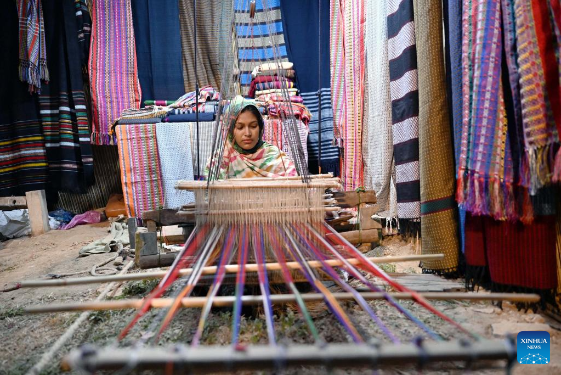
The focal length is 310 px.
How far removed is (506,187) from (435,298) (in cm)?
95

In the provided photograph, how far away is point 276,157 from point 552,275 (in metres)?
1.87

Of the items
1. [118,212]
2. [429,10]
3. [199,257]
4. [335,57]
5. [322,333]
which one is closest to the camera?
[199,257]

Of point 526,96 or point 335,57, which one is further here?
point 335,57

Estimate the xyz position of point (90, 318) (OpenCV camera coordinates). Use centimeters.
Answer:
(-95, 66, 155)

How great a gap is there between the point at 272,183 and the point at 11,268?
8.56 ft

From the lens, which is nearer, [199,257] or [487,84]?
[199,257]

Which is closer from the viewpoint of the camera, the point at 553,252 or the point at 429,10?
the point at 553,252

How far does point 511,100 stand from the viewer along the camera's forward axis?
1.48 meters

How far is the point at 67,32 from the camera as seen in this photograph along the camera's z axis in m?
3.64

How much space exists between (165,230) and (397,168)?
64.4 inches

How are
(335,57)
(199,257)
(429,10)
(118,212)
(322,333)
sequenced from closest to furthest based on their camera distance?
(199,257)
(322,333)
(429,10)
(335,57)
(118,212)

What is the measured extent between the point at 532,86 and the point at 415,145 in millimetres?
775

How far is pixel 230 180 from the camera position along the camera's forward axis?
62.6 inches

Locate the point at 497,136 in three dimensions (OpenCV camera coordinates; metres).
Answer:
(1.04, -0.24, 1.48)

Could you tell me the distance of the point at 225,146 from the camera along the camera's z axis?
8.05 feet

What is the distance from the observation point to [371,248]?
2.52m

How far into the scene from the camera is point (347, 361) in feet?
1.82

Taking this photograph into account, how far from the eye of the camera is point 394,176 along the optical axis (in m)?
2.62

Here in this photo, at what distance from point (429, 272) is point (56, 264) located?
2.98 metres

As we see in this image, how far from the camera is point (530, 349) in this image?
47.9 inches

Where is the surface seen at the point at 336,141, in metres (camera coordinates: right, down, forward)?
(0.63, -0.51, 3.48)

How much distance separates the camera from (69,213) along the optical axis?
14.0 ft
